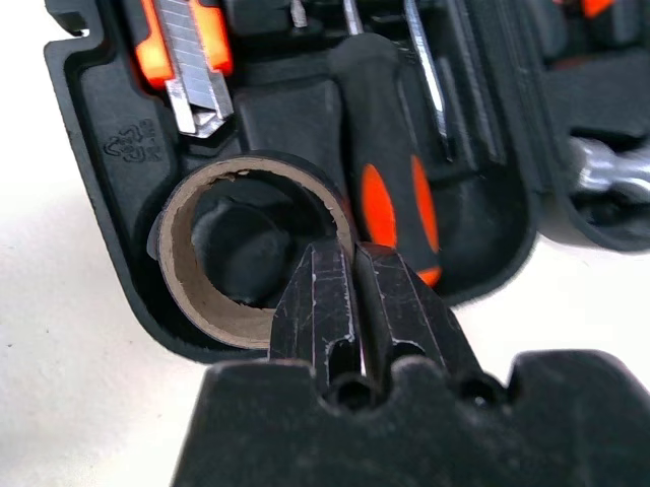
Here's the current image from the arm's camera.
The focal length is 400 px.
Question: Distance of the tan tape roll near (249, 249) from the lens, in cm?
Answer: 13.0

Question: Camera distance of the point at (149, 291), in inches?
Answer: 4.6

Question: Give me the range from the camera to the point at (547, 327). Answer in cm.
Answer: 16.8

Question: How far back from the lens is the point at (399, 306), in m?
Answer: 0.074

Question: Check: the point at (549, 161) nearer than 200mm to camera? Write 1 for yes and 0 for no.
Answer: 1

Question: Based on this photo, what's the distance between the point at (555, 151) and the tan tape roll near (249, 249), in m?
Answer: 0.114

